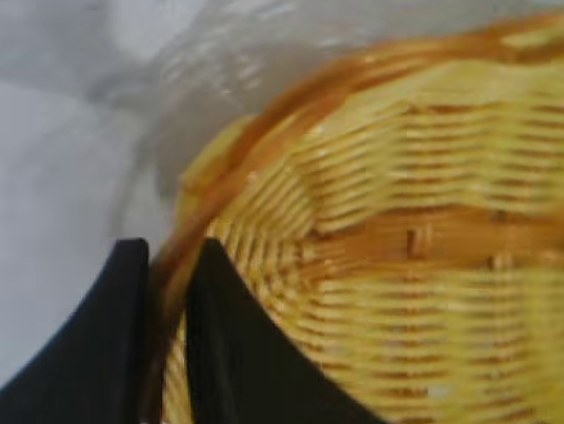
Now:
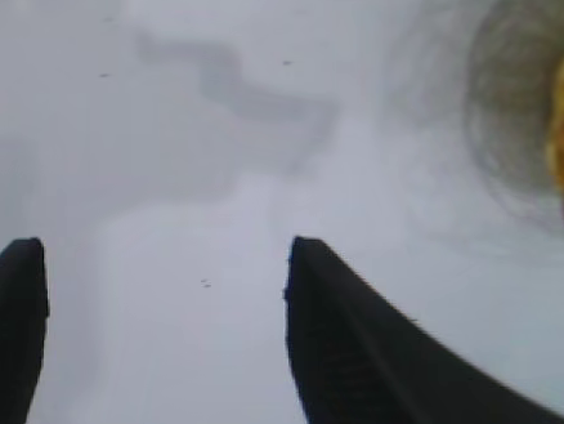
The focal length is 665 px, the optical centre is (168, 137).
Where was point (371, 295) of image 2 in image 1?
on the gripper
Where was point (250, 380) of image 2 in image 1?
out of view
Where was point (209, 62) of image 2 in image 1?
hidden
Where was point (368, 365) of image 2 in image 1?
on the gripper
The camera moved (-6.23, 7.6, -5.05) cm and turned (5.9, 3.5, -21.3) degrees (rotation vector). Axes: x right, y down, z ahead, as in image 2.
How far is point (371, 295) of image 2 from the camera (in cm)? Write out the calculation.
Match in image 1: it moves with the camera, so can't triangulate
Depth by eye ~ 9.9 cm
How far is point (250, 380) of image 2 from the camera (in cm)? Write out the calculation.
Match in image 1: out of view, so can't triangulate
Depth by eye ~ 26.1 cm
